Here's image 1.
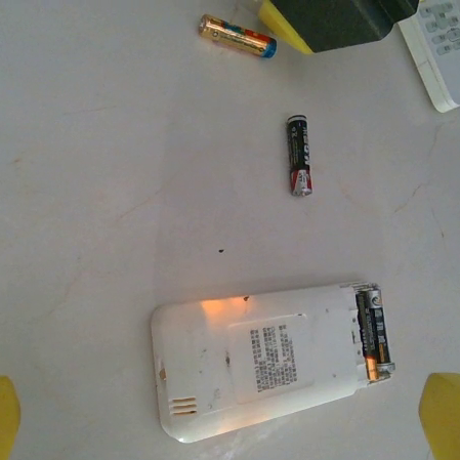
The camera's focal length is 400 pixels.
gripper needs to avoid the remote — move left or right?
left
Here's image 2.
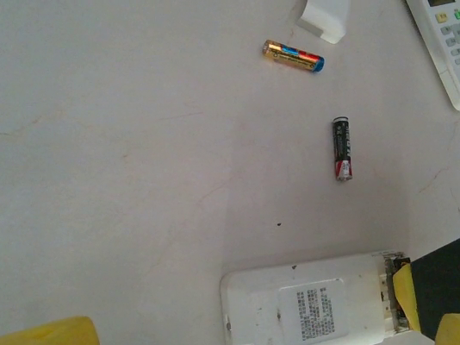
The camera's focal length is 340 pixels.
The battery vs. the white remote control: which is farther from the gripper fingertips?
white remote control
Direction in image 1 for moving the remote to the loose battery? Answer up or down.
up
